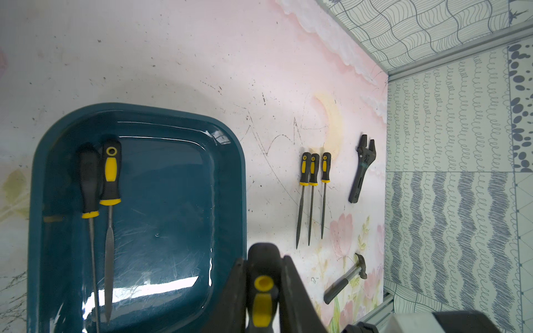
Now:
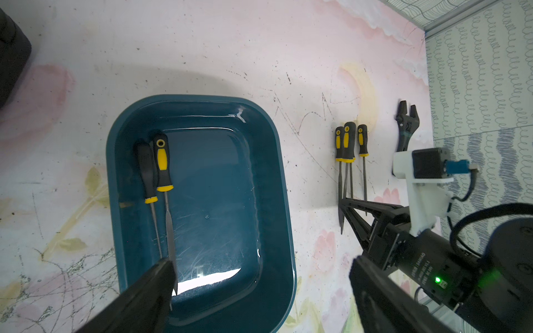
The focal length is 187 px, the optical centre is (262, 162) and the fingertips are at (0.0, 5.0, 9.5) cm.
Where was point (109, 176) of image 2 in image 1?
[33, 185]
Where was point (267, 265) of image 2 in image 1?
[218, 289]
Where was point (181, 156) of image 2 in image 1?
[136, 166]
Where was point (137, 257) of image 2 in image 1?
[62, 281]
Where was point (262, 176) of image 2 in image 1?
[224, 196]
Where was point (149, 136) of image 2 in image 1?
[99, 140]
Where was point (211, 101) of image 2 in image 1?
[178, 116]
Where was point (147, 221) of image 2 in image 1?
[82, 238]
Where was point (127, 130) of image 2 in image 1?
[70, 133]
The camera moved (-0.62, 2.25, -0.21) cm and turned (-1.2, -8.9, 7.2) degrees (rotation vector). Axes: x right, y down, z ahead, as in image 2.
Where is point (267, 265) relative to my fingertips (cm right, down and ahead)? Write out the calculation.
In image 1: (218, 289)
Lens distortion: small, but non-square pixels can throw off triangulation
Depth by eye: about 26.1 cm
Right of the camera: about 0.7 cm
Down from the camera: about 13.5 cm
Offset = (right, down, depth) - fingertips = (0.7, 13.5, 26.1) - (0.0, 5.0, 9.5) = (0.7, 8.5, 16.6) cm
Between the fingers? no
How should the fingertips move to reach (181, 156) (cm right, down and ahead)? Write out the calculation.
In image 1: (136, 166)
Lens distortion: small
Corrected for the turn = (136, 166) rotated by (1.2, 8.9, -7.2) degrees = (176, 175)
Disparity in y = 175 - 156 = 19 px
Pixels from centre = 175 - 162 = 13 px
Depth = (focal length * move down - pixels from centre * move ahead) / disparity = (187 * 2.25 - 13 * (-0.21)) / 19 = (420.75 - (-2.73)) / 19 = 423.48 / 19 = 22.3 cm
Right of the camera = (x - centre x) * depth / focal length = (181 - 262) * 22.3 / 187 = -9.7 cm
Down from the camera = (y - centre y) * depth / focal length = (156 - 162) * 22.3 / 187 = -0.7 cm
Offset = (right, down, depth) - fingertips = (-9.7, -0.7, 22.3) - (0.0, 5.0, 9.5) = (-9.7, -5.7, 12.8) cm
Between the fingers? no
